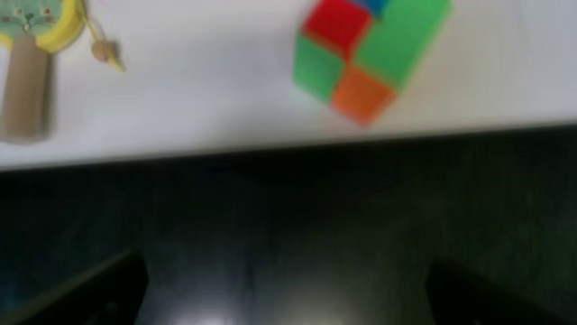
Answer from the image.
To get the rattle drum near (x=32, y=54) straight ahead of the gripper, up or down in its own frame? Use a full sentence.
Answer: In the end effector's frame, pointing straight at the rattle drum near (x=32, y=54) requires the gripper to move up.
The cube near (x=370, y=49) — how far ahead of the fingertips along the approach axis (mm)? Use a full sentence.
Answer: The gripper's remaining advance to be level with the cube near (x=370, y=49) is 60 mm.
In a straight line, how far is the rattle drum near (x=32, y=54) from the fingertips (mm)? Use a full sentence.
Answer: From the fingertips, the distance to the rattle drum near (x=32, y=54) comes to 178 mm.
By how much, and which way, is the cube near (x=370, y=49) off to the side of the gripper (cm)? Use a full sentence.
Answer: The side-to-side move that centers the gripper on the cube near (x=370, y=49) is 3.4 cm right.
